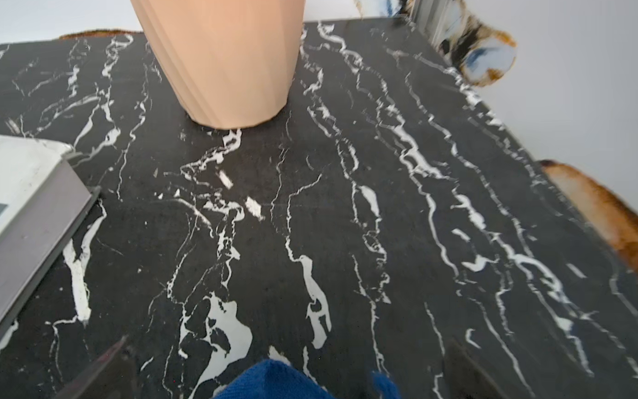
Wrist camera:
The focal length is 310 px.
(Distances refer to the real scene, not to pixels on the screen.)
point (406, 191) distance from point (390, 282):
3 inches.
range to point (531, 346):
7 inches.
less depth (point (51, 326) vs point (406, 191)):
Point (51, 326).
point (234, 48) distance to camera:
8 inches.
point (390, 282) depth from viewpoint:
8 inches.
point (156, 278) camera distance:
7 inches.
